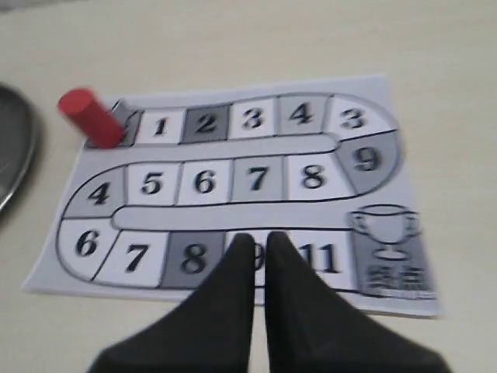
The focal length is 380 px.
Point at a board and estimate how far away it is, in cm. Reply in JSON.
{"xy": [300, 158], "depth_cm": 32.5}
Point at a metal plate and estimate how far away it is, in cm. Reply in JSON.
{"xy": [18, 124], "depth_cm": 41.1}
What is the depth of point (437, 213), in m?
0.28
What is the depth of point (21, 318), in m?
0.29
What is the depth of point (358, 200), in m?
0.29
